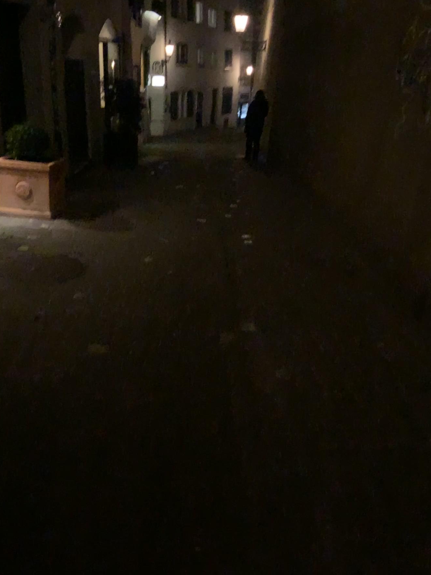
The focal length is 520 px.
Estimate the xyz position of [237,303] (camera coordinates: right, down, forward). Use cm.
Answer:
(15, 11, 352)

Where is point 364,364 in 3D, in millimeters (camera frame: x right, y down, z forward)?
(797, 410, 2781)

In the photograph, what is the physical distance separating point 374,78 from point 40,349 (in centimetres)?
346

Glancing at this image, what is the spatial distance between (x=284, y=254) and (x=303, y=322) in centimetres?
139

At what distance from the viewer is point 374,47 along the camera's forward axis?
435 centimetres

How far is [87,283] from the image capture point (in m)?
3.69

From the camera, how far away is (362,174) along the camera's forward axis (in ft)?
15.0

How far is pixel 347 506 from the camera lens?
185 centimetres

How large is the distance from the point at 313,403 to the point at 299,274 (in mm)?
1775

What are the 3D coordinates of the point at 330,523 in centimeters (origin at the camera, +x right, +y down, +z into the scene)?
(39, 80, 178)

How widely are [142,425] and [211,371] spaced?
57 cm

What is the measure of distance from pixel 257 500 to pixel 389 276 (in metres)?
2.26

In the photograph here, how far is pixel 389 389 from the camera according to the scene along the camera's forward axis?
101 inches

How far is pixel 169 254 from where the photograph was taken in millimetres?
4447

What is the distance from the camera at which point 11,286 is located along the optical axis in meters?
3.59

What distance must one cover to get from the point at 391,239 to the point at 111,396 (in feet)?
7.56

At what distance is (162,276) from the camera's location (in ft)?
12.9

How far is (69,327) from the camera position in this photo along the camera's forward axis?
302 cm
